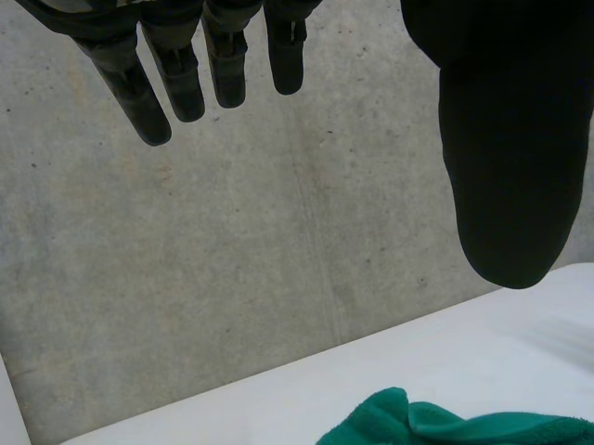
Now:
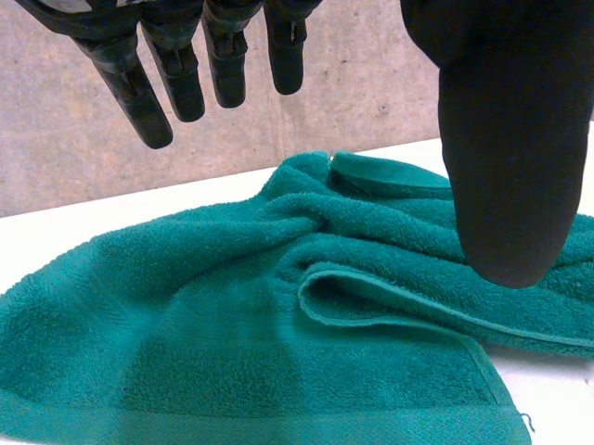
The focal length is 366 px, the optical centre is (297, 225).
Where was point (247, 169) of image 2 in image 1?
[309, 353]
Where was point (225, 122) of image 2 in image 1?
[286, 315]
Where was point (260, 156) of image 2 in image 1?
[319, 340]
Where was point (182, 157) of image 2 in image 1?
[252, 351]
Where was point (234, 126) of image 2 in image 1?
[294, 317]
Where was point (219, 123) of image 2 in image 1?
[281, 317]
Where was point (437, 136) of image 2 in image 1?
[475, 295]
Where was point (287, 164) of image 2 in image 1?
[371, 404]
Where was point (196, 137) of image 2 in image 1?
[263, 332]
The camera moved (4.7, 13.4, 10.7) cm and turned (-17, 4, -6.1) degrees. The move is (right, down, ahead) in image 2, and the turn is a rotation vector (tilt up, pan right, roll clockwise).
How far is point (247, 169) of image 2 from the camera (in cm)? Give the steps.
Same point in image 1: (309, 353)
Lens distortion: small
Corrected for the turn = (309, 353) rotated by (17, -4, 6.1) degrees = (276, 239)
Disparity in y = 239 − 169 = 70 px
Pixels from centre = 239 − 225 = 14 px
Depth = (focal length × move down − pixels from centre × move ahead) / disparity = (366 × 13.4 − 14 × 10.7) / 70 = (4904.4 − 149.8) / 70 = 4754.6 / 70 = 67.9 cm
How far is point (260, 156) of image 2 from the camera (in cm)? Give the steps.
Same point in image 1: (319, 340)
Lens distortion: small
Corrected for the turn = (319, 340) rotated by (17, -4, 6.1) degrees = (287, 228)
Disparity in y = 228 − 156 = 72 px
Pixels from centre = 228 − 225 = 3 px
Depth = (focal length × move down − pixels from centre × move ahead) / disparity = (366 × 13.4 − 3 × 10.7) / 72 = (4904.4 − 32.1) / 72 = 4872.3 / 72 = 67.7 cm
